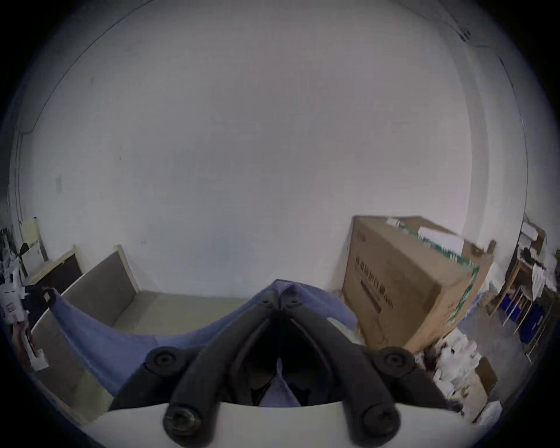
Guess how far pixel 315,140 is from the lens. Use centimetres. About 69.2 cm
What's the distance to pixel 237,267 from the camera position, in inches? About 35.0 in
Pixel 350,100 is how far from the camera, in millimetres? About 620 mm
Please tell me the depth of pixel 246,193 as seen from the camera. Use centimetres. About 76.0 cm
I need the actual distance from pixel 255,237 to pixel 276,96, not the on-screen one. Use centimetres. About 69.8 cm
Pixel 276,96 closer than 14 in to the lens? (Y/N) N
